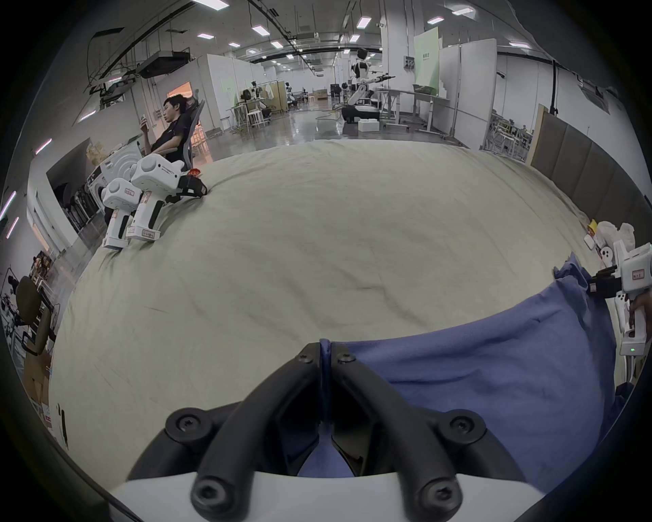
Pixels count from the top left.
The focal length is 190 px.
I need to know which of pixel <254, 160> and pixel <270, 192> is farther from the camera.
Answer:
Pixel <254, 160>.
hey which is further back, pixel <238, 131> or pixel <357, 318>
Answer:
Pixel <238, 131>.
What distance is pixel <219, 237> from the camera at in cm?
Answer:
About 28.6 centimetres.
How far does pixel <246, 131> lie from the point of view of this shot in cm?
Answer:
About 376.9 centimetres.
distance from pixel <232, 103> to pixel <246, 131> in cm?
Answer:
About 194.9 centimetres.
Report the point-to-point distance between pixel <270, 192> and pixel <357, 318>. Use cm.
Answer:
About 30.8 centimetres.
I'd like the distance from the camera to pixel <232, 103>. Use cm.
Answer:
About 411.1 centimetres.
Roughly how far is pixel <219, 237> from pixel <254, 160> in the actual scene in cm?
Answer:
About 37.8 centimetres.
